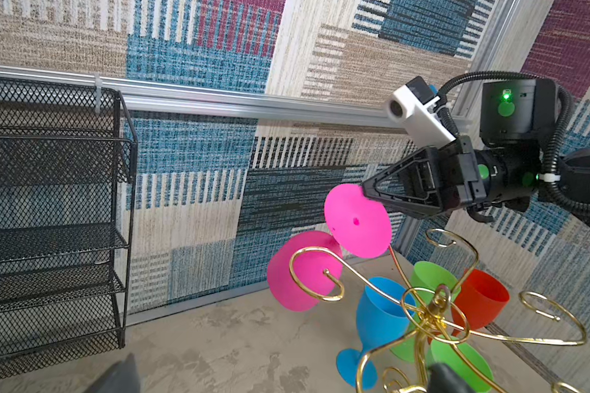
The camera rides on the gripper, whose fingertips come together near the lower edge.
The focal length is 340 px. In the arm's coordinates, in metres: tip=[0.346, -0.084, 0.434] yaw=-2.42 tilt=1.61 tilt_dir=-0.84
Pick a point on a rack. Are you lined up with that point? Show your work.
Rack: at (439, 314)
Going straight down, the gripper lands: below the picture
Gap right in the picture ≈ 0.159 m
Gap up in the picture ≈ 0.156 m
Picture right, in the arm's axes = (cos(yaw), sin(yaw)) = (cos(-2.42), sin(-2.42)) = (-0.751, -0.661)
Picture up, in the arm's axes = (-sin(yaw), cos(yaw)) = (0.661, -0.751)
Move = gap right × picture right + gap up × picture up = 0.159 × (-0.751, -0.661) + 0.156 × (0.661, -0.751) = (-0.016, -0.222) m
Goal = tip + move = (0.346, -0.084) + (-0.016, -0.222) = (0.330, -0.306) m
Distance to move = √((-0.016)² + (-0.222)²) = 0.223 m
Lined up (within 0.02 m)? 0.223 ≥ 0.02, so no
